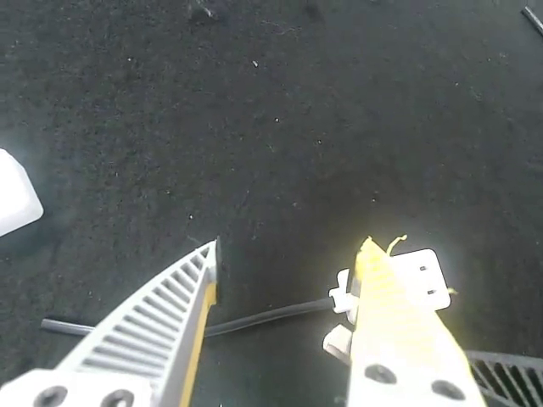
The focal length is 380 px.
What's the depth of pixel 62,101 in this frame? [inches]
I'd estimate 8.1in.
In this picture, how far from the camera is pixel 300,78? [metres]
Roughly 0.248m from the viewpoint.
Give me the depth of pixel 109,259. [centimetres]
Its depth is about 18.1cm.
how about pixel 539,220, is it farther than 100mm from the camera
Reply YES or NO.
YES.
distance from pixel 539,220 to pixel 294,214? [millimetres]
Approximately 162mm.
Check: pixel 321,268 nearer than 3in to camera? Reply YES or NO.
NO.
